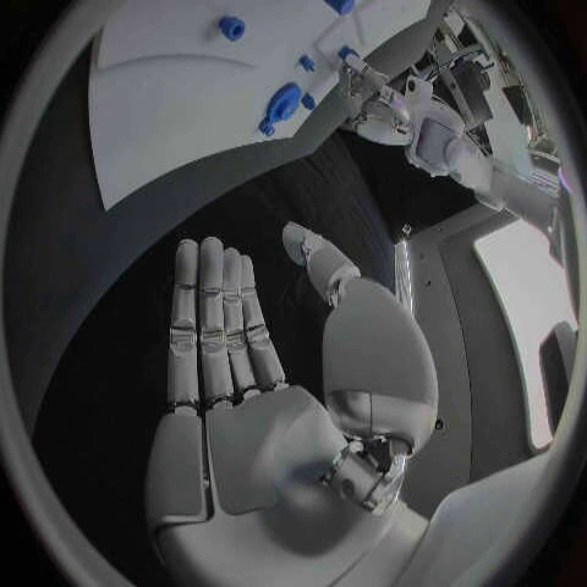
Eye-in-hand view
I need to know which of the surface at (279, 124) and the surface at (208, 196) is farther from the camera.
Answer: surface at (208, 196)
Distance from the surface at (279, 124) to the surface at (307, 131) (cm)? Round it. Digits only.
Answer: 22
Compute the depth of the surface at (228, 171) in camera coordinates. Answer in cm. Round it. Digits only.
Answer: 28
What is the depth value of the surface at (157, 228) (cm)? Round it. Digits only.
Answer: 21
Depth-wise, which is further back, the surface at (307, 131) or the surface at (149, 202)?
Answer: surface at (307, 131)
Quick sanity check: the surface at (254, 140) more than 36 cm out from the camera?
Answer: no
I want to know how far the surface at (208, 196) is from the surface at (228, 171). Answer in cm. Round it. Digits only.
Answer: 6
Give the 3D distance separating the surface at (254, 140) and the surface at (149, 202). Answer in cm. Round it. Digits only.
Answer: 19
